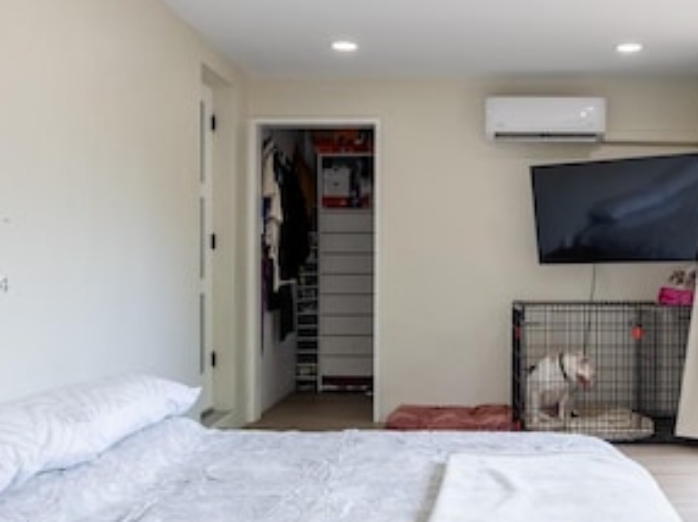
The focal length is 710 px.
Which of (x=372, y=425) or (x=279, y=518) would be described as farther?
(x=372, y=425)

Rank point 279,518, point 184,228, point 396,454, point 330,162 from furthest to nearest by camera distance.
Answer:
point 330,162 > point 184,228 > point 396,454 > point 279,518

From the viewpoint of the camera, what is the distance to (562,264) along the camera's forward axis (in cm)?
449

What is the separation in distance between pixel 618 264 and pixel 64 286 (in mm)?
3309

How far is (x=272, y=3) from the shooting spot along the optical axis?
344 cm

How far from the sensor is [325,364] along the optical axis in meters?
6.41

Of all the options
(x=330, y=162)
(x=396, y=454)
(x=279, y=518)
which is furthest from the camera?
(x=330, y=162)

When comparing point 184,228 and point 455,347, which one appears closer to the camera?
point 184,228

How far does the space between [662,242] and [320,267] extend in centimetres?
324

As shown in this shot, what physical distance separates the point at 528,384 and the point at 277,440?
7.82 feet

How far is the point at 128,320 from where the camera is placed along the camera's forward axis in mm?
3160

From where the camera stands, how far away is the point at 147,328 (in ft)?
11.0

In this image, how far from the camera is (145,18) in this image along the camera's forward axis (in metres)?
3.34

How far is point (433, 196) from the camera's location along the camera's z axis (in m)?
4.68

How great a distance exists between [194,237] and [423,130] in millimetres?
1662

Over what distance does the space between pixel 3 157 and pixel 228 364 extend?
2398 mm

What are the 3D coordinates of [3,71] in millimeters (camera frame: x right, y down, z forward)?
(-997, -560, 2362)

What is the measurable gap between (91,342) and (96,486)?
3.75 feet

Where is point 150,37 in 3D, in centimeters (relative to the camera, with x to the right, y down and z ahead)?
(-84, -98, 339)

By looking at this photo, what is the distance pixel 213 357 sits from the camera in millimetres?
4426

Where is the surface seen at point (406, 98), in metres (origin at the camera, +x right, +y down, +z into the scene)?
(0.41, -1.06, 4.69)

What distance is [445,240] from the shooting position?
4.66 metres

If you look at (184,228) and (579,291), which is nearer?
(184,228)
